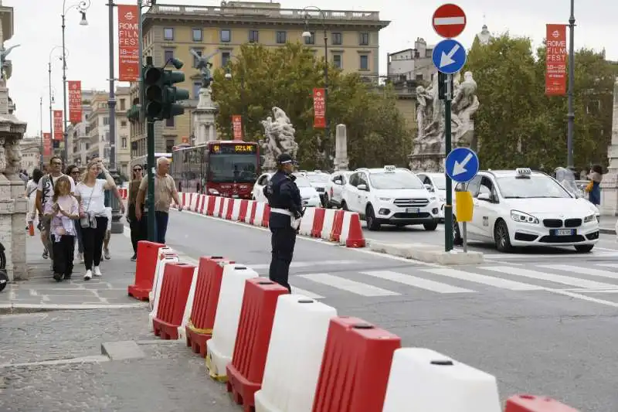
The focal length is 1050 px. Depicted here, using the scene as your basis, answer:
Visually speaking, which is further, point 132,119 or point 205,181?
point 205,181

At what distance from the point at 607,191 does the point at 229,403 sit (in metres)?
27.8

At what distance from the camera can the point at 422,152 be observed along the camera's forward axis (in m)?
55.8

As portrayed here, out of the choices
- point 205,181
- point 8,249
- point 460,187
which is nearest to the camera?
point 8,249

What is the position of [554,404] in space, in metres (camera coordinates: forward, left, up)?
(3.23, -0.75, -0.61)

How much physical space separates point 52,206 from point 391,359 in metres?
11.4

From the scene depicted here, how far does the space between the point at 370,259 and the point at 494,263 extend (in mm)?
2404

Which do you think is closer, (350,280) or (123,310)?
(123,310)

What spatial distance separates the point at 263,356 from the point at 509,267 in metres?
10.3

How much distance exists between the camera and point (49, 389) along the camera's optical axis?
7.19m

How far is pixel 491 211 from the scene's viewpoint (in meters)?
20.0

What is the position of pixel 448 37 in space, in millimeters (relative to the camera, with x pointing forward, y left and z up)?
(16859, -2238, 2703)

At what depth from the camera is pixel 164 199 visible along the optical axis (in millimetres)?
16969

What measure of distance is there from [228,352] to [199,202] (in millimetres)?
32905

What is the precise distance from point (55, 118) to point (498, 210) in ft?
206

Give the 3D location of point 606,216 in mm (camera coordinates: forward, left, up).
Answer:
(31875, -9038, -328)

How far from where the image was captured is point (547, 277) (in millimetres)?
14328

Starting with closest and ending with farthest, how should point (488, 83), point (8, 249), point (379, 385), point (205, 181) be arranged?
point (379, 385)
point (8, 249)
point (205, 181)
point (488, 83)

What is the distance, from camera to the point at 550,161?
73625 mm

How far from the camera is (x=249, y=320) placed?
6766 mm

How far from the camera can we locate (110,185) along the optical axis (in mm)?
17484

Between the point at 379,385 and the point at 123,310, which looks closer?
the point at 379,385

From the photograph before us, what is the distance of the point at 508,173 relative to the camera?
20.8 meters
